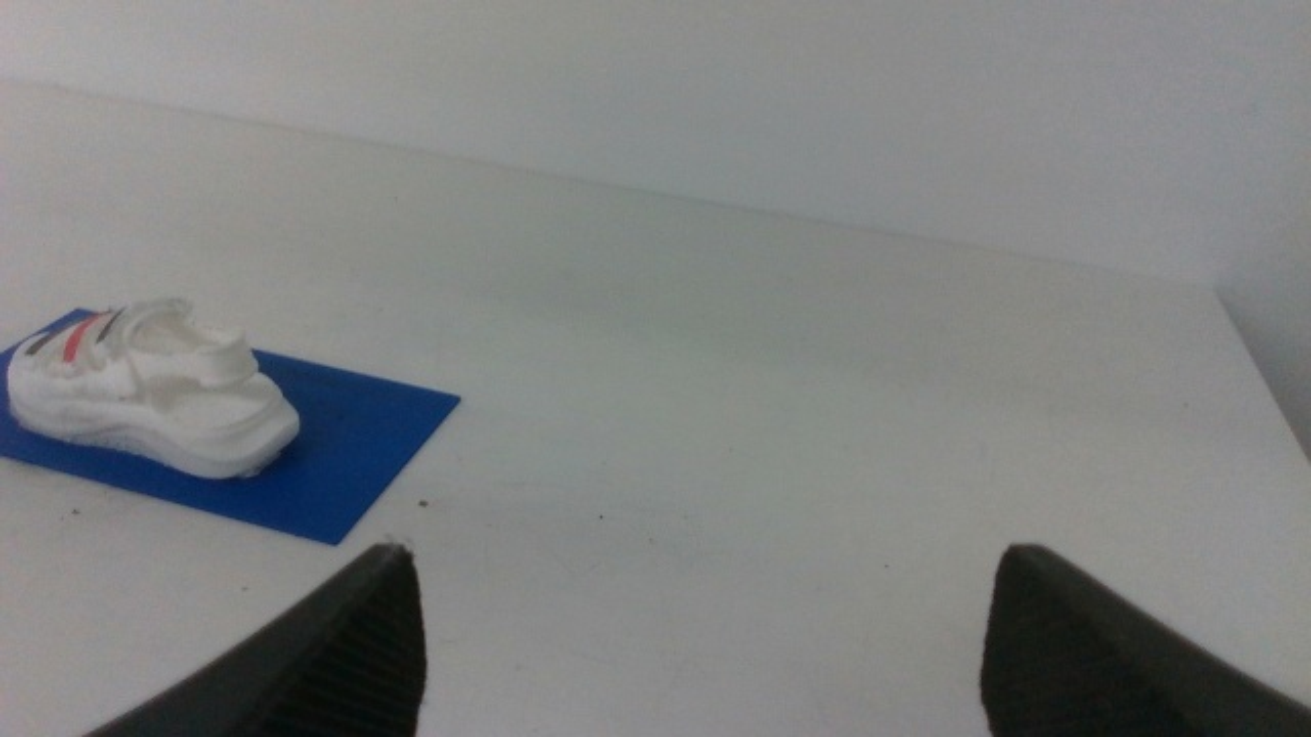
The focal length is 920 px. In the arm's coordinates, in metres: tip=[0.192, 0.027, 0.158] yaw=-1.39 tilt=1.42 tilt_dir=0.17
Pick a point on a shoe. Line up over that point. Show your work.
Shoe: pixel (142, 389)
Where the gripper would land: below the image
Offset right in the image: about -0.186 m
Offset up in the image: about 0.203 m
Image right, in the arm's axes = (cos(yaw), sin(yaw)) = (cos(-1.39), sin(-1.39)) = (0.180, -0.984)
Image up, in the arm's axes = (-sin(yaw), cos(yaw)) = (0.984, 0.180)
Move = offset right * image right + offset up * image up = -0.186 * (0.180, -0.984) + 0.203 * (0.984, 0.180) = (0.166, 0.220) m
New position = tip + move = (0.192, 0.027) + (0.166, 0.220) = (0.358, 0.247) m
Length of the move = sqrt(0.166^2 + 0.220^2) = 0.276 m
Lined up before moving (within 0.02 m)? 0.276 >= 0.02, so no
